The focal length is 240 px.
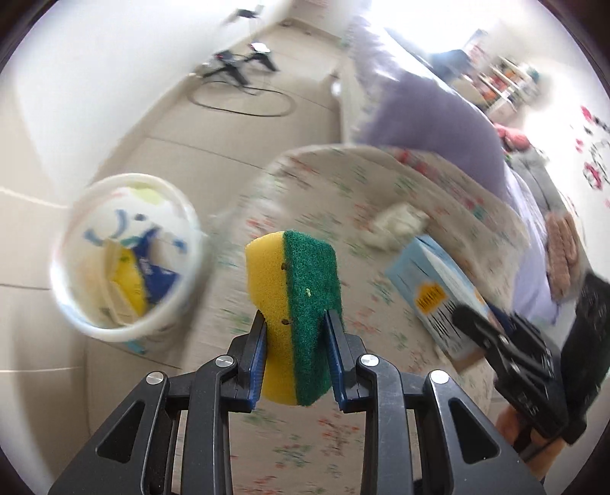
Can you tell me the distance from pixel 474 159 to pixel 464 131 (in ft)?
0.146

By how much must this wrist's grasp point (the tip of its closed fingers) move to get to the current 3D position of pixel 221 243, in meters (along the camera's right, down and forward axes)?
(-0.081, -0.048, 0.106)

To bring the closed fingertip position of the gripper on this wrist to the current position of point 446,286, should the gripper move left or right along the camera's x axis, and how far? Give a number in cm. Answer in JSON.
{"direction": "right", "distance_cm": 13.2}

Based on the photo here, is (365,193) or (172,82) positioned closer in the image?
(365,193)

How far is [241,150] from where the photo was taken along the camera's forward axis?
0.705m

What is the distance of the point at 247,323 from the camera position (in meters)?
0.209

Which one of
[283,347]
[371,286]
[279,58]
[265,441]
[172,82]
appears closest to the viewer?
[283,347]

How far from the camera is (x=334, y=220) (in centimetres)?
29.5

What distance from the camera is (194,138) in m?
0.647

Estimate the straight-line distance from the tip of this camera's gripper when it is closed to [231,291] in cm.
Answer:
10.3

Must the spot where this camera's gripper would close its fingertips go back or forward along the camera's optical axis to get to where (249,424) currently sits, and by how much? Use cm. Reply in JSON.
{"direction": "forward", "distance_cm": 4.2}

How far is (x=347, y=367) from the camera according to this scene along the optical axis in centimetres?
7.6

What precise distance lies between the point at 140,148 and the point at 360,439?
34.09 inches

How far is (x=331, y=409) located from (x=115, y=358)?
0.464 metres

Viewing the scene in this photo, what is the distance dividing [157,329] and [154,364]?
1.066ft

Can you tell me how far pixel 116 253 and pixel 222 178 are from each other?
42.6 centimetres

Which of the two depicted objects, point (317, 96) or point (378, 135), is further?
point (317, 96)

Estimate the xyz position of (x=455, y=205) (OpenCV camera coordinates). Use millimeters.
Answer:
(229, -74, 281)

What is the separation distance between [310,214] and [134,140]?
63.6cm

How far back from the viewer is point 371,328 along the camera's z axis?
26.3 cm

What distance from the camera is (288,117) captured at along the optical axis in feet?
2.845

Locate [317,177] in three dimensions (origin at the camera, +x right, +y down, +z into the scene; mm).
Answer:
(25, -107, 306)

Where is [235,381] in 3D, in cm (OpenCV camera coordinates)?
(-2.2, 4.4, 7.2)

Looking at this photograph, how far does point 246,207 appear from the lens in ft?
0.831

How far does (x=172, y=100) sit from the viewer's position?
63.3cm

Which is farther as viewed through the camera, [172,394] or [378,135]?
[378,135]

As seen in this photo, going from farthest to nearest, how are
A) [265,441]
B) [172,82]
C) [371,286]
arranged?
1. [172,82]
2. [371,286]
3. [265,441]
